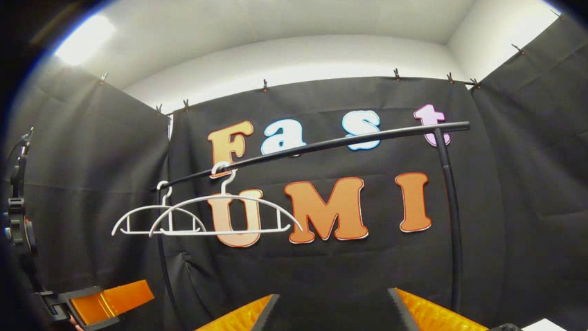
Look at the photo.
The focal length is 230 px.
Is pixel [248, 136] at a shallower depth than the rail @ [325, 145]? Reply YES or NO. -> NO
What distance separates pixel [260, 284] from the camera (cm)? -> ~95.3 cm
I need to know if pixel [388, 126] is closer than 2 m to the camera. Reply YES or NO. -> YES
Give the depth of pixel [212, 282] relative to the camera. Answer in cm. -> ~103.2 cm
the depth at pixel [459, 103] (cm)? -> ~104.3 cm
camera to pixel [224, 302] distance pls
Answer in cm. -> ~98.5 cm
